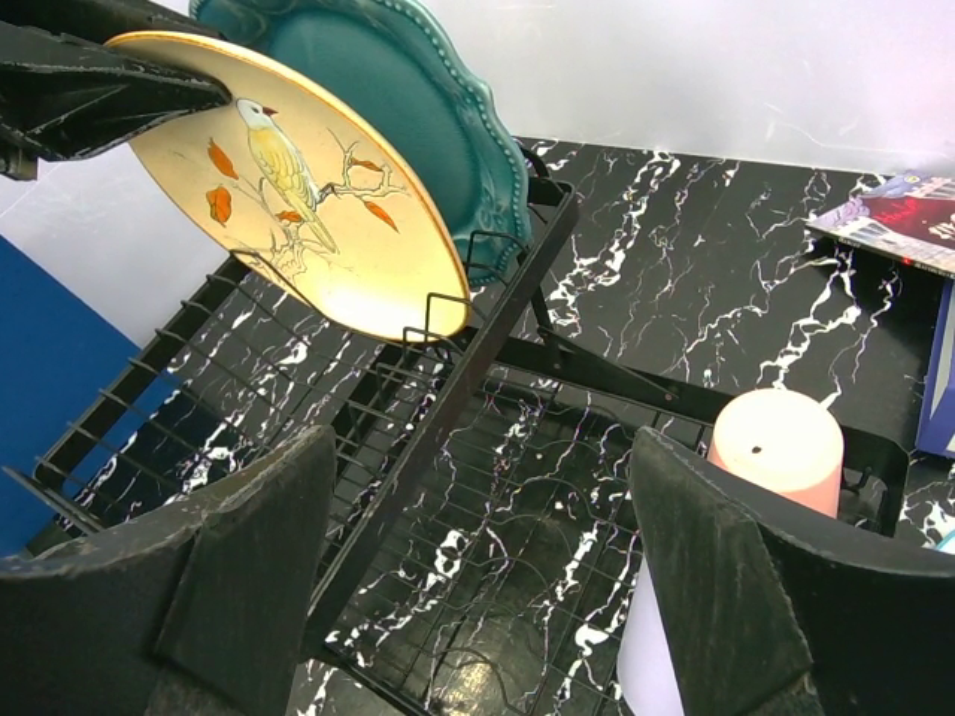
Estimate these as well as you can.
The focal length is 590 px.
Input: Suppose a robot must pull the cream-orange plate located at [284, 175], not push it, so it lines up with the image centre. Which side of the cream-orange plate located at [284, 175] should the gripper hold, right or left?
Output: Right.
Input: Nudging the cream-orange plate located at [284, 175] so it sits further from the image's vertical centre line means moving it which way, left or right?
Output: Left.
